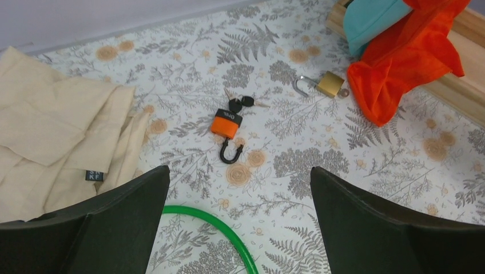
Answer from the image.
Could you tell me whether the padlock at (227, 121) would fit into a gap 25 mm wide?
Nope.

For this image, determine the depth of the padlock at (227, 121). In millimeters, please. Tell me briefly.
414 mm or so.

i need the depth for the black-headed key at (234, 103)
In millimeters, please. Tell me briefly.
444 mm.

